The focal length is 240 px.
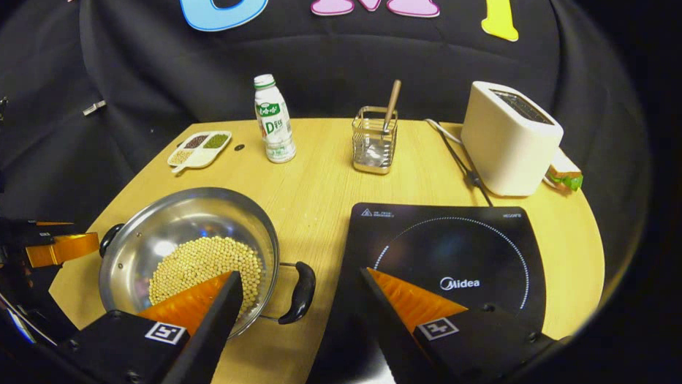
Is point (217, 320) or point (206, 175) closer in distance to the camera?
point (217, 320)

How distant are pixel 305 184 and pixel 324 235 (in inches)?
5.29

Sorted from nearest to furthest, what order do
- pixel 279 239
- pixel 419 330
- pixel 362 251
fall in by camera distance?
pixel 419 330 < pixel 362 251 < pixel 279 239

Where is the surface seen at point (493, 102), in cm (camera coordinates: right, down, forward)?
(28.3, -16.7, 32.8)

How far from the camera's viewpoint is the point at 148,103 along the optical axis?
542 mm

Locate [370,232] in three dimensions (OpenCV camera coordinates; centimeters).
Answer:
(3.9, 5.8, 29.4)

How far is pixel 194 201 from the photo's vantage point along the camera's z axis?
31.1 centimetres

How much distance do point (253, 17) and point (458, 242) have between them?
30.31 inches

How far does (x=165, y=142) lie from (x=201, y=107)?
0.23 m

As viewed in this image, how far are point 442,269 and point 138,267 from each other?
41.9 centimetres

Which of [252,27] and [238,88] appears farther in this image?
[238,88]

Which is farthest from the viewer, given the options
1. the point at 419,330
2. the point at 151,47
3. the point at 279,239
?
the point at 151,47

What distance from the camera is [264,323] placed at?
238 mm

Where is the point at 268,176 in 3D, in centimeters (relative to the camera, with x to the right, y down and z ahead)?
(-14.8, -3.5, 46.4)

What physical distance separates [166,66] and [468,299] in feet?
3.09

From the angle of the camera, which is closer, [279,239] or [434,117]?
[279,239]

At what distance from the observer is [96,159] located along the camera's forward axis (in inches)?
20.56

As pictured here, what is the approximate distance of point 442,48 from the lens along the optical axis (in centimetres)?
54.1

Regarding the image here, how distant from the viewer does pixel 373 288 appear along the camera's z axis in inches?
4.97

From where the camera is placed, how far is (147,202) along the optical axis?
0.39 metres

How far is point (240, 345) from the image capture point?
0.688 ft

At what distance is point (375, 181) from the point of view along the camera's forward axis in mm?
437

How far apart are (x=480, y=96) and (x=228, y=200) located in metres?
0.50
